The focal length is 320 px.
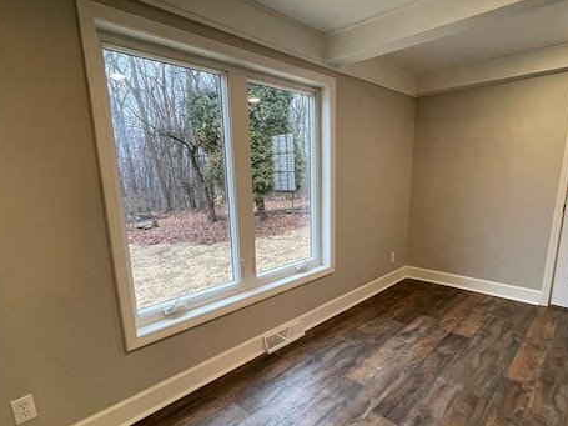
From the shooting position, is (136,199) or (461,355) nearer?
(136,199)

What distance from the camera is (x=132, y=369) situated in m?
1.69

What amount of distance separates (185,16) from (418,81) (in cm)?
259

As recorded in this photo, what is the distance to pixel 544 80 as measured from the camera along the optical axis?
9.06ft

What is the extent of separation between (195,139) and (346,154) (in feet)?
4.49

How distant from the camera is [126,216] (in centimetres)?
175

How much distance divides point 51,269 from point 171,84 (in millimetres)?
1137

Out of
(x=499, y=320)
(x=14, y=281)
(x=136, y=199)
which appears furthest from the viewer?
(x=499, y=320)

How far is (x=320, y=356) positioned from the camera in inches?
87.0

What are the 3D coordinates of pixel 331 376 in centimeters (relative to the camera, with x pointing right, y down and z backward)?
(32, 108, -198)

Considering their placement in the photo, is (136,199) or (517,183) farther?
(517,183)

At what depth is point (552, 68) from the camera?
263 centimetres

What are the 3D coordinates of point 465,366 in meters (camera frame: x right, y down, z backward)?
(1.23, 1.05, -1.99)

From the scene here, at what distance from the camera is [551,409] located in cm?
158

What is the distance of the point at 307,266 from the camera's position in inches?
107

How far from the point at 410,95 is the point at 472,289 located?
222 centimetres

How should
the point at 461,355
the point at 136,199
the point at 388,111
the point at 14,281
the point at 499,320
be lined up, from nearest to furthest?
the point at 14,281 → the point at 136,199 → the point at 461,355 → the point at 499,320 → the point at 388,111

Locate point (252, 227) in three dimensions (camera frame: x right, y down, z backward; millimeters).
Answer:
(-212, 119, -2278)

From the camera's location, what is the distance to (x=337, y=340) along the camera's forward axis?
2.41 m

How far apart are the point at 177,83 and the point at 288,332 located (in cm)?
186

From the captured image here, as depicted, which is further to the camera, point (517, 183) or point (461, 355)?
point (517, 183)

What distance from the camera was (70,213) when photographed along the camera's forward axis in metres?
1.47

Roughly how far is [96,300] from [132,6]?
140cm
